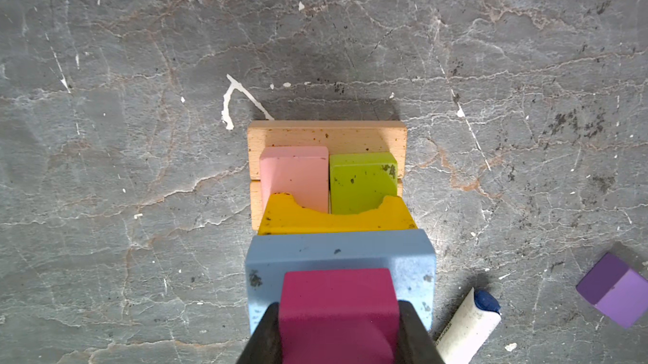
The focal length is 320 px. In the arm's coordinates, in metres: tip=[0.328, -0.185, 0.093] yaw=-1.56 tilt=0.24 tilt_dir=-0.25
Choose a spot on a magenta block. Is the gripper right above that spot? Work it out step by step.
Magenta block: pixel (337, 346)
Spot straight below the gripper: (338, 327)
Offset right in the image ≈ -0.001 m
Offset up in the image ≈ 0.005 m (measured parallel to the ground, though from here the point appears below the landing spot)
Image right, in the arm's axes = (cos(yaw), sin(yaw)) = (cos(-1.56), sin(-1.56)) = (0.011, -1.000)
Image up, in the arm's axes = (-sin(yaw), cos(yaw)) = (1.000, 0.011)
Move = offset right · image right + offset up · image up = -0.001 · (0.011, -1.000) + 0.005 · (1.000, 0.011) = (0.005, 0.001) m
Goal = tip + move = (0.328, -0.185) + (0.005, 0.001) = (0.333, -0.184) m
Distance to move = √(0.005² + 0.001²) = 0.005 m
Lined up (within 0.02 m)? 0.005 < 0.02, so yes
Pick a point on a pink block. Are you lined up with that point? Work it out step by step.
Pink block: pixel (296, 173)
Spot straight below the gripper: (338, 327)
Offset right in the image ≈ -0.015 m
Offset up in the image ≈ 0.026 m
Image right, in the arm's axes = (cos(yaw), sin(yaw)) = (cos(-1.56), sin(-1.56)) = (0.011, -1.000)
Image up, in the arm's axes = (-sin(yaw), cos(yaw)) = (1.000, 0.011)
Move = offset right · image right + offset up · image up = -0.015 · (0.011, -1.000) + 0.026 · (1.000, 0.011) = (0.026, 0.015) m
Goal = tip + move = (0.328, -0.185) + (0.026, 0.015) = (0.354, -0.170) m
Distance to move = √(0.026² + 0.015²) = 0.030 m
Lined up (within 0.02 m)? 0.030 ≥ 0.02, so no
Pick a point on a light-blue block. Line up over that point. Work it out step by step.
Light-blue block: pixel (339, 255)
Spot straight below the gripper: (338, 327)
Offset right in the image ≈ 0.001 m
Offset up in the image ≈ 0.015 m
Image right, in the arm's axes = (cos(yaw), sin(yaw)) = (cos(-1.56), sin(-1.56)) = (0.011, -1.000)
Image up, in the arm's axes = (-sin(yaw), cos(yaw)) = (1.000, 0.011)
Move = offset right · image right + offset up · image up = 0.001 · (0.011, -1.000) + 0.015 · (1.000, 0.011) = (0.015, -0.001) m
Goal = tip + move = (0.328, -0.185) + (0.015, -0.001) = (0.343, -0.186) m
Distance to move = √(0.015² + (-0.001)²) = 0.015 m
Lined up already (within 0.02 m)? 0.015 < 0.02, so yes
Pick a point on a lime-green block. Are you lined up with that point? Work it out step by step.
Lime-green block: pixel (362, 180)
Spot straight below the gripper: (338, 327)
Offset right in the image ≈ 0.014 m
Offset up in the image ≈ 0.023 m
Image right, in the arm's axes = (cos(yaw), sin(yaw)) = (cos(-1.56), sin(-1.56)) = (0.011, -1.000)
Image up, in the arm's axes = (-sin(yaw), cos(yaw)) = (1.000, 0.011)
Move = offset right · image right + offset up · image up = 0.014 · (0.011, -1.000) + 0.023 · (1.000, 0.011) = (0.023, -0.014) m
Goal = tip + move = (0.328, -0.185) + (0.023, -0.014) = (0.351, -0.199) m
Distance to move = √(0.023² + (-0.014)²) = 0.027 m
Lined up (within 0.02 m)? 0.027 ≥ 0.02, so no
